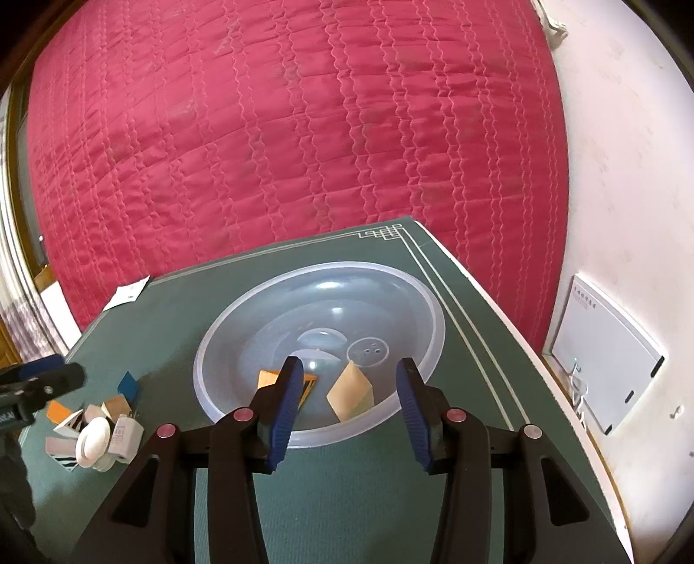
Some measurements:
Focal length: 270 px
For the red quilted bed cover @ (282,130) versus the tan block @ (351,391), the deeper object is the red quilted bed cover.
The estimated depth of the green table mat @ (347,499) from the camera is 12.8cm.
Of the pair pixel (482,322) and the paper slip @ (130,295), the one farther out is the paper slip @ (130,295).
The distance from the tan block @ (351,391) to the green table mat @ (347,499) is 7.5cm.
Seen from the camera, pixel (359,410) lies at a depth of 17.1cm.
Pixel (453,411) has a depth from the camera of 7.7cm.
Straight-line distance, the paper slip @ (130,295) to the red quilted bed cover @ (282,130): 50.5cm.
The depth of pixel (142,407) is 20.7cm.
